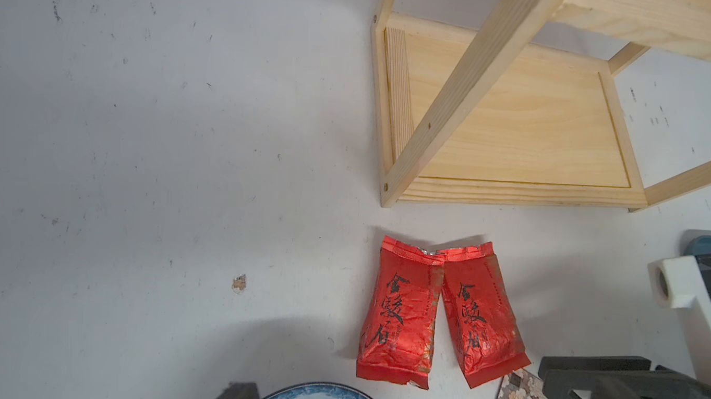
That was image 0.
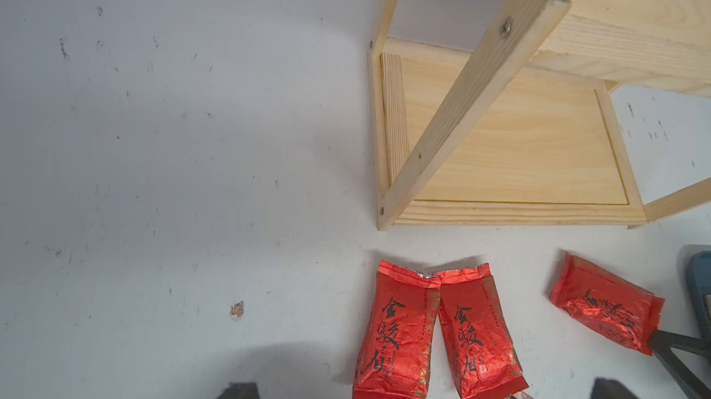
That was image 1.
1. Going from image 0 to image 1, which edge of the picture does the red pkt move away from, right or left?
Left.
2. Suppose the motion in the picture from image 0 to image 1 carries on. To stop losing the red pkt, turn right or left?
Right.
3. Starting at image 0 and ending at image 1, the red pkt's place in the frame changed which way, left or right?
Right.
